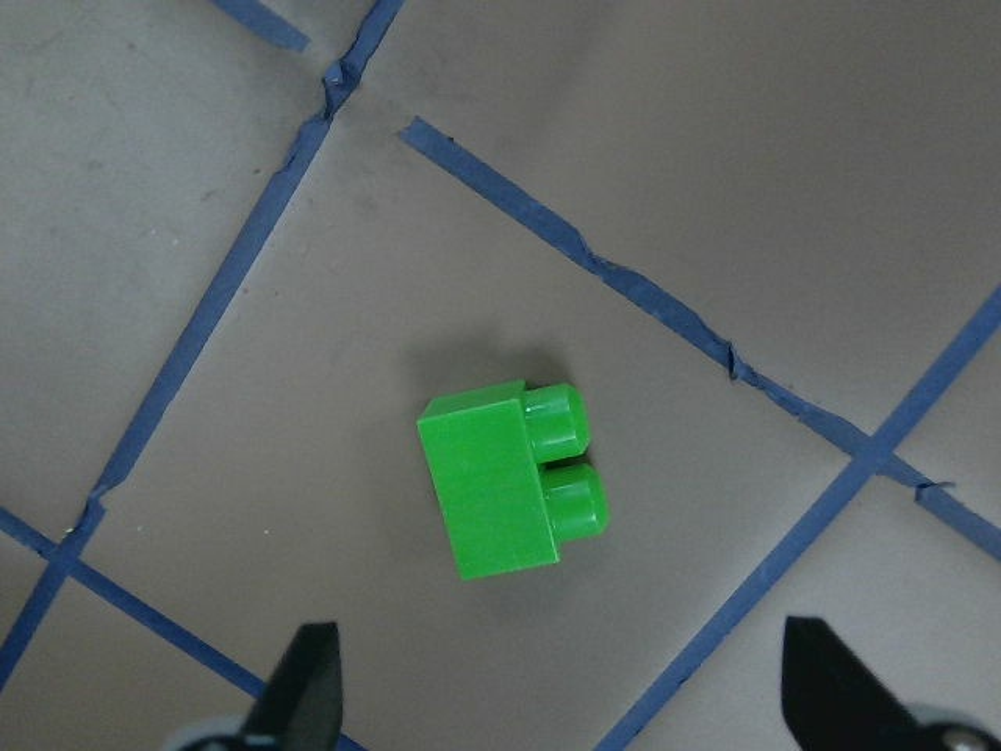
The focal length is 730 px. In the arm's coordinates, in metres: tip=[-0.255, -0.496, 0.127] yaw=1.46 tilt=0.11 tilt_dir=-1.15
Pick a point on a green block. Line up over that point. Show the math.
Green block: pixel (491, 438)
Going straight down, the gripper lands at: (564, 489)
Offset right in the picture: about -0.024 m
Offset up in the picture: about 0.020 m
Picture right, in the arm's axes = (cos(yaw), sin(yaw)) = (cos(1.46), sin(1.46)) = (0.111, 0.994)
Picture up, in the arm's axes = (-sin(yaw), cos(yaw)) = (-0.994, 0.111)
Move = offset right * picture right + offset up * picture up = -0.024 * (0.111, 0.994) + 0.020 * (-0.994, 0.111) = (-0.023, -0.022) m
New position = tip + move = (-0.255, -0.496) + (-0.023, -0.022) = (-0.278, -0.518) m
Length of the move = sqrt((-0.023)^2 + (-0.022)^2) = 0.032 m
Lined up before moving (within 0.02 m)? 0.032 >= 0.02, so no
